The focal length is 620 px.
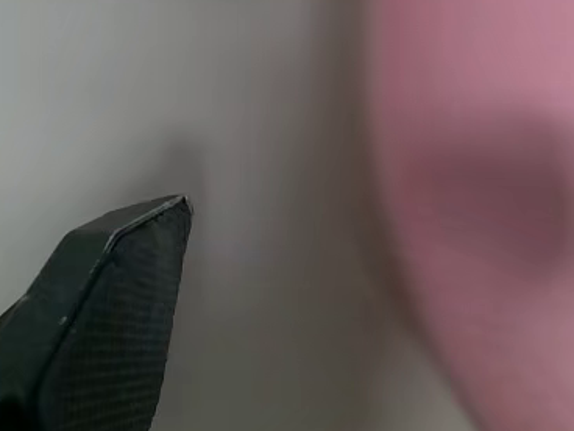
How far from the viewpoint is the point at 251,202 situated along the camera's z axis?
120mm

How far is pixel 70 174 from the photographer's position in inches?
4.69

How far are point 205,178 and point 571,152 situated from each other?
7.2cm

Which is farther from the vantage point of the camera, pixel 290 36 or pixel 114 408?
pixel 290 36

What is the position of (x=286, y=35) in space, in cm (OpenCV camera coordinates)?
(0.0, -3.8, 12.7)

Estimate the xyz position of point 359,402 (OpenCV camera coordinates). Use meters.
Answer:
(0.013, 0.033, 0.110)

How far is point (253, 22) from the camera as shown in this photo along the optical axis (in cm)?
12.8

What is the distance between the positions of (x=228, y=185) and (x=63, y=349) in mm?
60

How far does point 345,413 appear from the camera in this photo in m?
0.110

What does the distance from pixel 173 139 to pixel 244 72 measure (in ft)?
0.065

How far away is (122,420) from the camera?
0.250ft

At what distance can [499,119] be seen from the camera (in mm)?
116

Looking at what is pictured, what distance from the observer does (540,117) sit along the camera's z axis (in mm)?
117

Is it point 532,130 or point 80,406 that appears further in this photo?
point 532,130

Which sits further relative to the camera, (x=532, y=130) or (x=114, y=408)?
(x=532, y=130)

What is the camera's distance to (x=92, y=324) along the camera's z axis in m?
0.070

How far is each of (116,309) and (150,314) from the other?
0.011 m

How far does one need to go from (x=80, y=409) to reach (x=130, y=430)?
0.013 metres

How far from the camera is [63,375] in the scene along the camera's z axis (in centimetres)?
6.5

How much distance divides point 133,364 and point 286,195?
50mm

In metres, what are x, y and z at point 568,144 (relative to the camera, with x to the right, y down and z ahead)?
(0.056, -0.014, 0.117)
